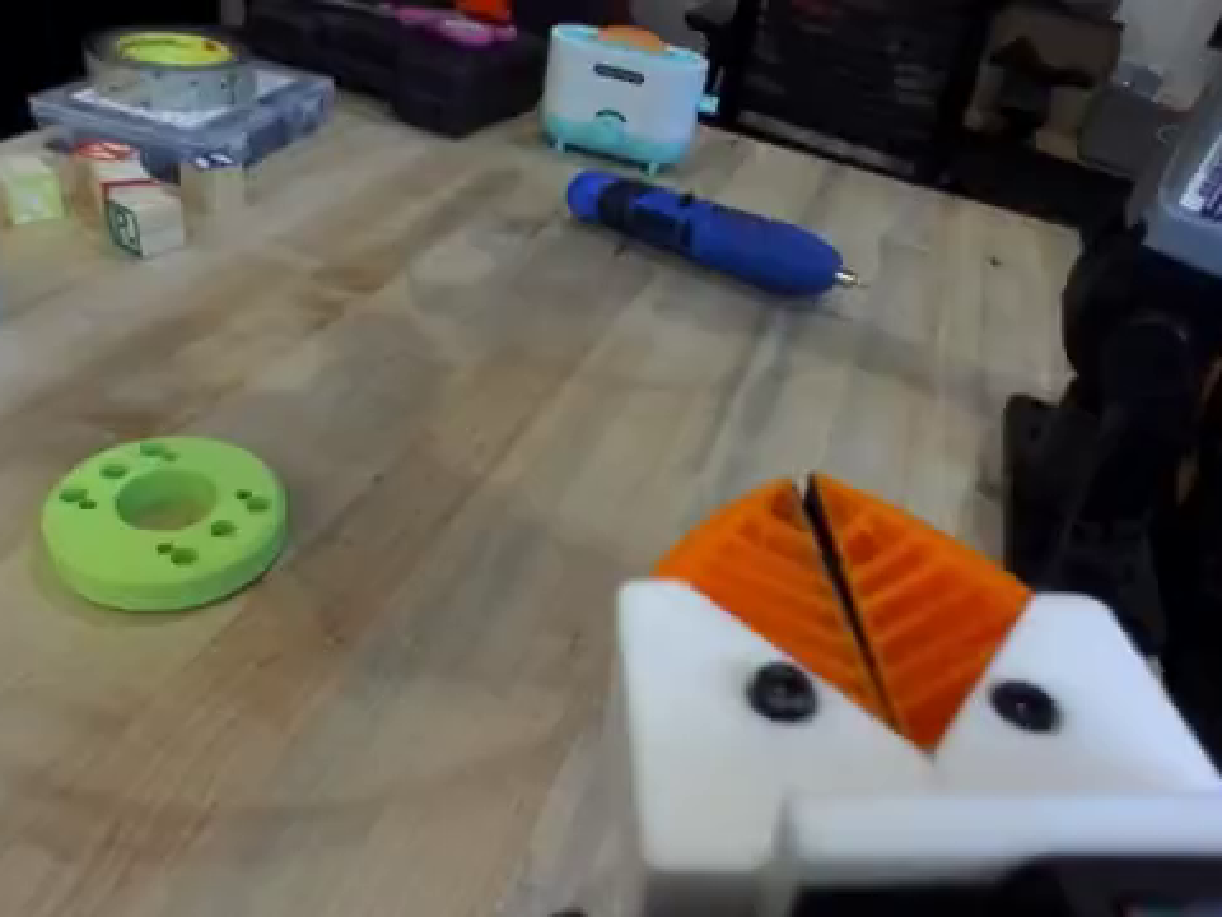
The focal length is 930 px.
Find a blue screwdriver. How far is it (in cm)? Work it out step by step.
Position in the image: (703, 230)
Edges: (567, 187), (843, 279)
Apparent span = sqrt((843 - 567)^2 + (279 - 187)^2) = 291 px
Physical span ≈ 21.0 cm
Depth = focal length * physical span / apparent span = 930 * 21.0 / 291 = 67.1 cm
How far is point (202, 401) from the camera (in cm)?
45.2
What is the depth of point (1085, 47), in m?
1.64
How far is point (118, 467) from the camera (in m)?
0.38
